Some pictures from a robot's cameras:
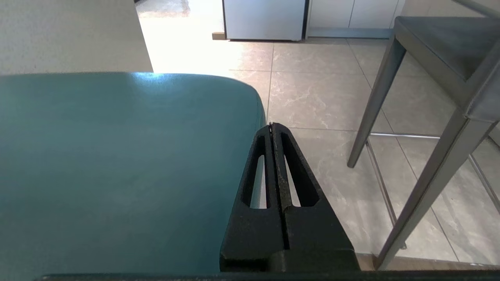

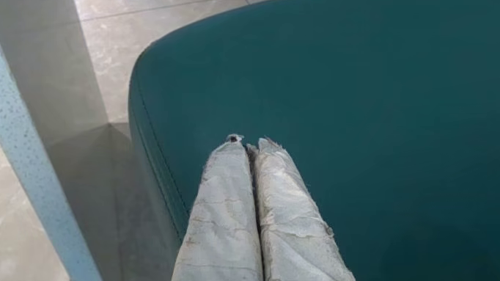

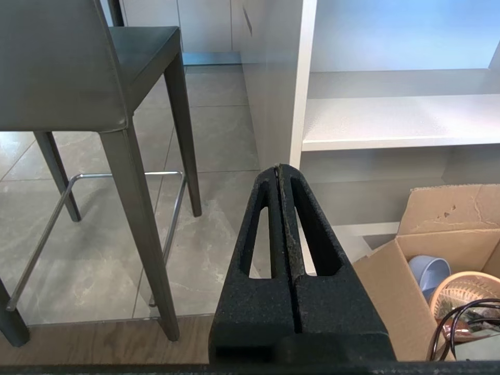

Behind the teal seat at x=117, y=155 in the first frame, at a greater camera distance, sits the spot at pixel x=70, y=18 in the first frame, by 43.7 centimeters.
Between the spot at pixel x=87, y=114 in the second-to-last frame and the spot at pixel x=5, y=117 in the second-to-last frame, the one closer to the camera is the spot at pixel x=5, y=117 in the second-to-last frame.
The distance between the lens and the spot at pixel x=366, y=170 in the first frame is 102.4 centimeters.
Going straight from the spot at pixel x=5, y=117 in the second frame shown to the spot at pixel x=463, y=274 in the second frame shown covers 41.0 centimeters.
